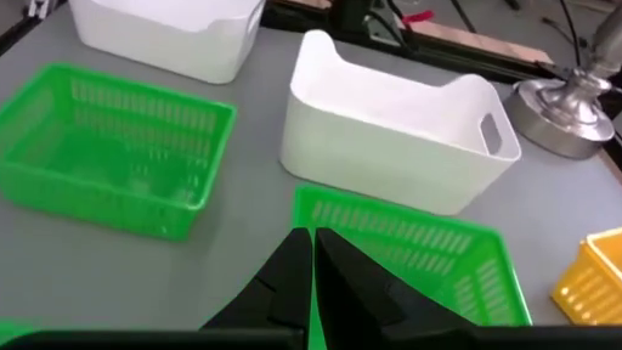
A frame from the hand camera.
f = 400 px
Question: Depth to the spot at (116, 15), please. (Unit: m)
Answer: 0.378 m

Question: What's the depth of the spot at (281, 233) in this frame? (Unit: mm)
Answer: 306 mm

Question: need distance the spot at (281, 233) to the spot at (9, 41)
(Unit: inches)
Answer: 13.7 in

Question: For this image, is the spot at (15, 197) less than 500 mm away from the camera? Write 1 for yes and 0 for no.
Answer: 1

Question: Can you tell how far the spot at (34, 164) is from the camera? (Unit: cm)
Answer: 28.0 cm

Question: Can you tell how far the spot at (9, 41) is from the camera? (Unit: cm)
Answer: 38.4 cm

